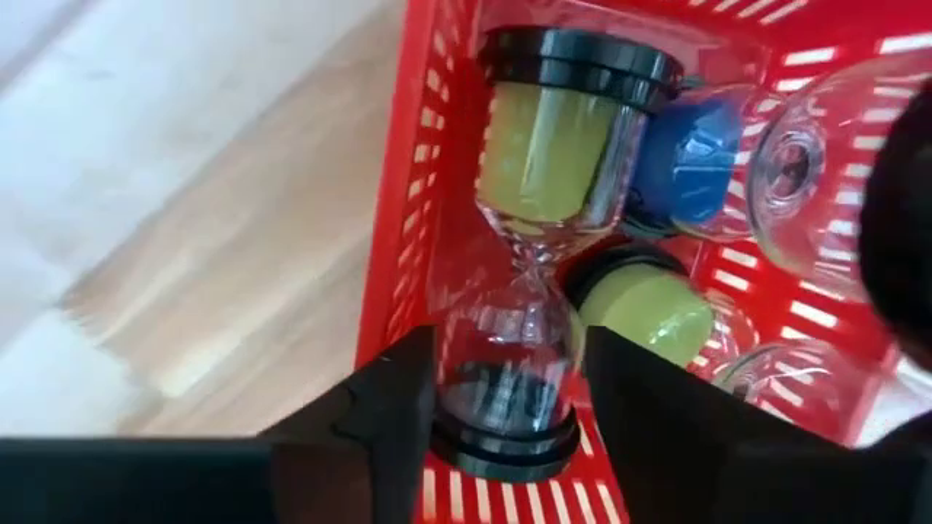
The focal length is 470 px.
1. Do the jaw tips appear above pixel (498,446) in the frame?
Yes.
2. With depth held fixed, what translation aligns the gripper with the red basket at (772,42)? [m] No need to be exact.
Right 0.08 meters, then up 0.07 meters.
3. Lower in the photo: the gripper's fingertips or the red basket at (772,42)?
The gripper's fingertips.
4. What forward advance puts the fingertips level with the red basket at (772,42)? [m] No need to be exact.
~0.05 meters.
